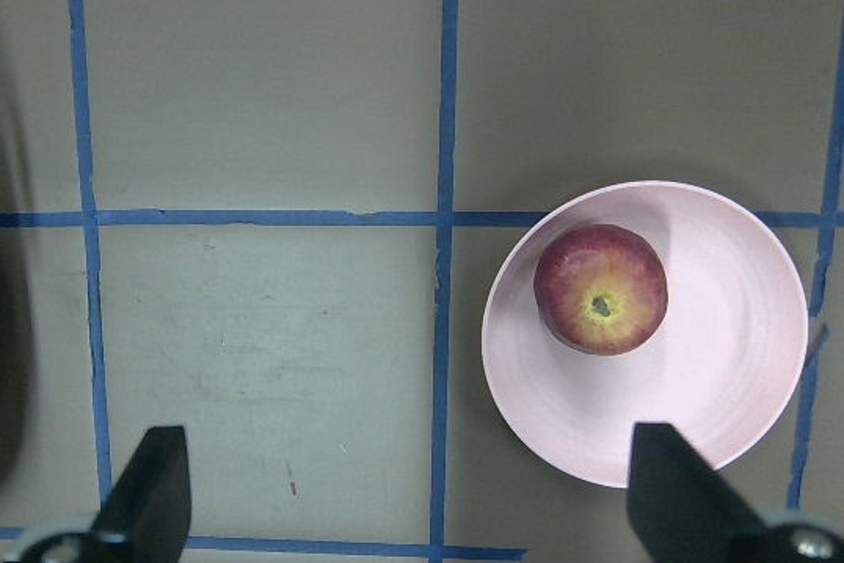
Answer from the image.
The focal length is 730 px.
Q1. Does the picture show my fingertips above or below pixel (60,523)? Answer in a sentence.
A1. In the picture, the fingertips are above pixel (60,523).

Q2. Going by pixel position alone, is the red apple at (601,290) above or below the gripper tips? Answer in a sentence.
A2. The red apple at (601,290) appears above the gripper tips in the shot.

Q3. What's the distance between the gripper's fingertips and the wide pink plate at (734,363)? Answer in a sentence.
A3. The wide pink plate at (734,363) sits 15.5 inches from the gripper's fingertips.

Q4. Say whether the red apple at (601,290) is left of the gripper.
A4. No

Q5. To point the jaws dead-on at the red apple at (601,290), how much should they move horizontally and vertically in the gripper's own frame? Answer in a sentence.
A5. In the gripper's own frame, pointing the fingers straight at the red apple at (601,290) calls for a shift of 4.7 inches right and 1.1 inches down.

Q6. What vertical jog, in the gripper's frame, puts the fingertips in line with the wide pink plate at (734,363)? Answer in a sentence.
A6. For the arm to point straight at the wide pink plate at (734,363), its up/down shift in gripper coordinates is 3.5 inches down.

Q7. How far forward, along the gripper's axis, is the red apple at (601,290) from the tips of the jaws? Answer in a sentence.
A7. Measured along the approach axis, the fingertips are short of the red apple at (601,290) by 10.0 inches.

